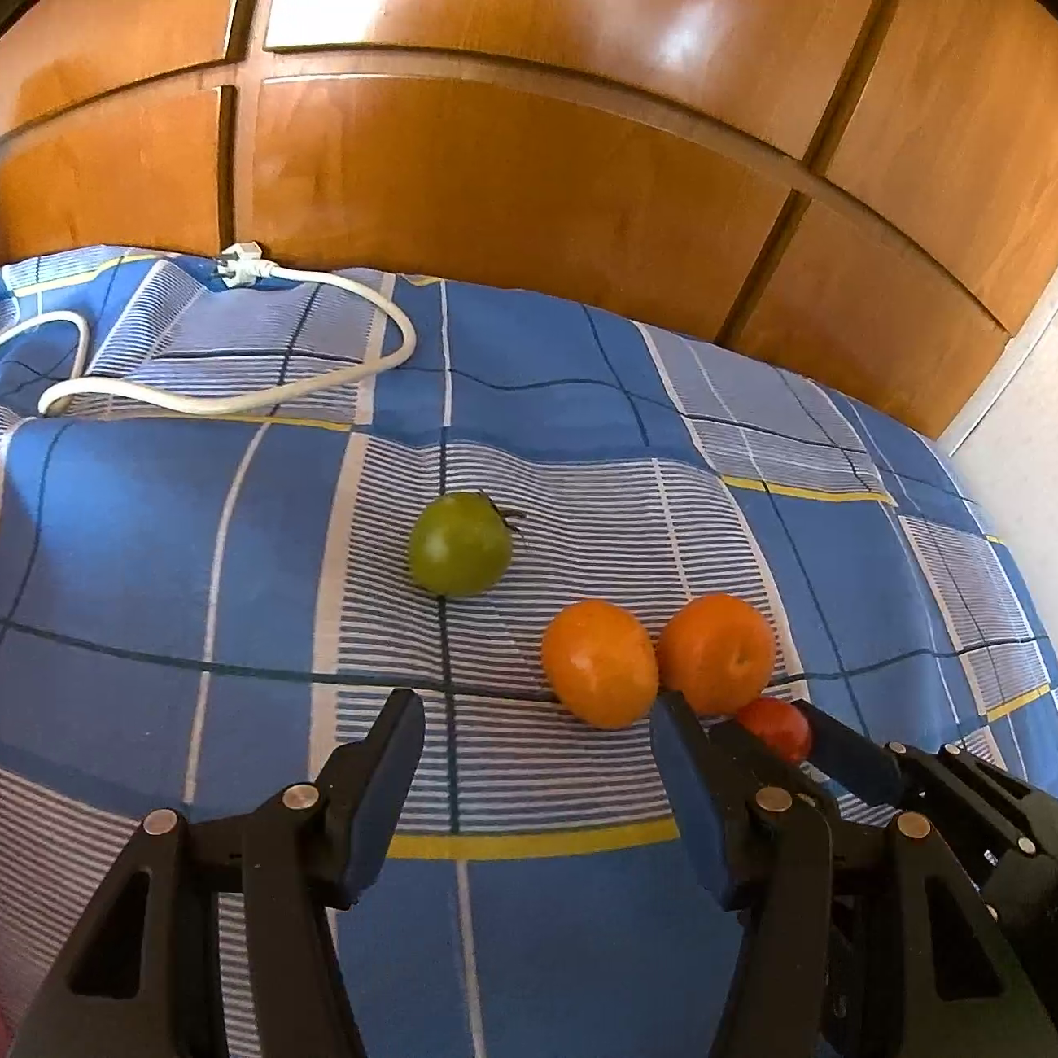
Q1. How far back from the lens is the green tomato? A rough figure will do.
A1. Approx. 15 centimeters

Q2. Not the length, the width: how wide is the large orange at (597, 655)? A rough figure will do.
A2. Approx. 3 centimeters

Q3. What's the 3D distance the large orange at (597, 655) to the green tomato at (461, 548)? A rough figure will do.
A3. Approx. 5 centimeters

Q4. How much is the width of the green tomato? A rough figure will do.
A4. Approx. 3 centimeters

